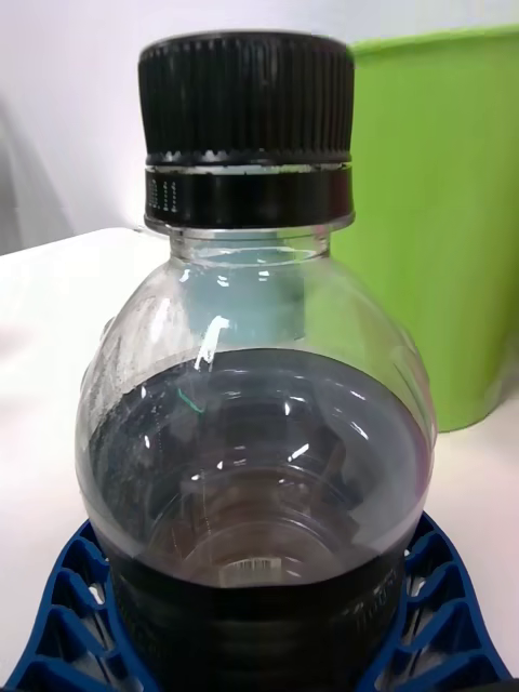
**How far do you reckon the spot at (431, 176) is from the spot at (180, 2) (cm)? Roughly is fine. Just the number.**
47

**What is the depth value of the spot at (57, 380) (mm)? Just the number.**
376

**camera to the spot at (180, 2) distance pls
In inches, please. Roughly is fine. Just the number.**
19

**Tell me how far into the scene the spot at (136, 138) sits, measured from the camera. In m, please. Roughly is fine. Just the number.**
0.67

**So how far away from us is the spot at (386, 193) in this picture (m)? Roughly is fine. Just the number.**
0.21

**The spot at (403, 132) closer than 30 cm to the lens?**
Yes

